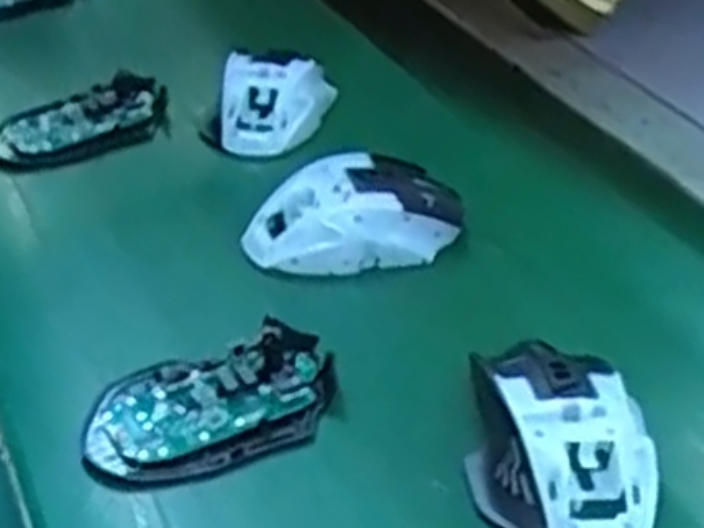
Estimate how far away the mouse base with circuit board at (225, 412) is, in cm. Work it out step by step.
Opposite edges: (83, 465), (334, 359)
Physical size ≈ 12.0 cm
Size in the image = √((334 − 83)² + (465 − 359)²) = 272 px
Focal length ≈ 1150 px
Distance = focal length × physical size / size in the image = 1150 × 12.0 / 272 = 50.7 cm
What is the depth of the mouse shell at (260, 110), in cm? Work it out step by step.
Opposite edges: (218, 99), (336, 99)
Physical size ≈ 7.3 cm
Size in the image = 336 − 218 = 118 px
Distance = focal length × physical size / size in the image = 1150 × 7.3 / 118 = 71.1 cm
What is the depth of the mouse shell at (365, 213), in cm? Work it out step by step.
Opposite edges: (240, 237), (462, 206)
Physical size ≈ 11.8 cm
Size in the image = √((462 − 240)² + (237 − 206)²) = 224 px
Distance = focal length × physical size / size in the image = 1150 × 11.8 / 224 = 60.6 cm
